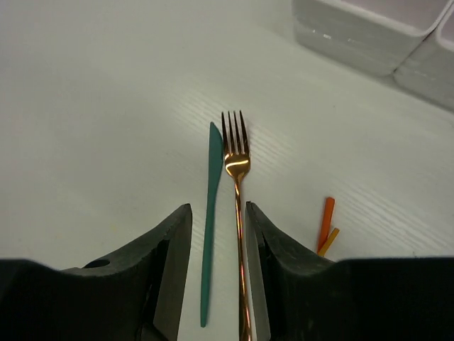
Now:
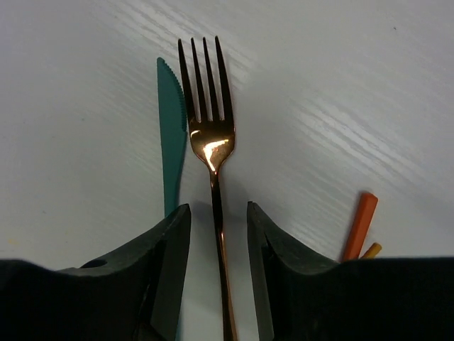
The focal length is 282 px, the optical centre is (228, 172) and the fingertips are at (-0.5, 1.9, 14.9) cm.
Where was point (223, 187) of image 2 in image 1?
[242, 193]
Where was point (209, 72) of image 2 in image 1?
[236, 129]
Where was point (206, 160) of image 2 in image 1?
[232, 175]
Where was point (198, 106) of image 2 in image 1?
[230, 146]
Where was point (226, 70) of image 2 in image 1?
[245, 128]
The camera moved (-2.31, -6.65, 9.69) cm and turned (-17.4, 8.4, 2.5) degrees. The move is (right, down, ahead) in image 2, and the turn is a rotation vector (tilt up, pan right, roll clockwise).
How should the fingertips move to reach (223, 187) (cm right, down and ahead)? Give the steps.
Match in image 1: (242, 193)
Lens distortion: small
Corrected for the turn = (242, 193) rotated by (17.4, -8.4, -2.5) degrees = (199, 106)
Parallax in y = 106 − 187 = -81 px
Pixels from centre = 106 − 172 = -66 px
Depth = (focal length × move down − pixels from centre × move ahead) / parallax = (282 × (-6.65) − (-66) × 9.69) / (-81) = (-1875.3 − (-639.54)) / (-81) = -1235.76 / (-81) = 15.3 cm
Right of the camera = (x − centre x) × depth / focal length = (223 − 228) × 15.3 / 282 = -0.3 cm
Down from the camera = (y − centre y) × depth / focal length = (187 − 172) × 15.3 / 282 = 0.8 cm
Offset = (right, down, depth) − fingertips = (-0.3, 0.8, 15.3) − (-0.5, 1.9, 14.9) = (0.2, -1.1, 0.4) cm
Would the fingertips close on that exact spot? maybe
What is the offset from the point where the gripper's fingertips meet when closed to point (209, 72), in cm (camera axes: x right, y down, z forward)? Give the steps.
Match in image 1: (236, 129)
Lens distortion: small
Corrected for the turn = (236, 129) rotated by (17.4, -8.4, -2.5) degrees = (189, 34)
Parallax in y = 34 − 72 = -38 px
Pixels from centre = 34 − 172 = -138 px
Depth = (focal length × move down − pixels from centre × move ahead) / parallax = (282 × (-6.65) − (-138) × 9.69) / (-38) = (-1875.3 − (-1337.22)) / (-38) = -538.08 / (-38) = 14.2 cm
Right of the camera = (x − centre x) × depth / focal length = (209 − 228) × 14.2 / 282 = -1.0 cm
Down from the camera = (y − centre y) × depth / focal length = (72 − 172) × 14.2 / 282 = -5.0 cm
Offset = (right, down, depth) − fingertips = (-1.0, -5.0, 14.2) − (-0.5, 1.9, 14.9) = (-0.5, -6.9, -0.7) cm
Would the fingertips close on that exact spot? no
